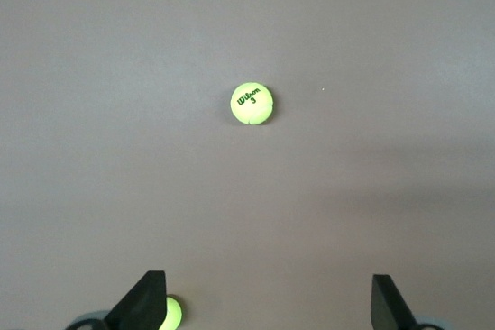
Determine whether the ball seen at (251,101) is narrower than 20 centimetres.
Yes.
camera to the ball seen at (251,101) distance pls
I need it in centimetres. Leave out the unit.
54.7
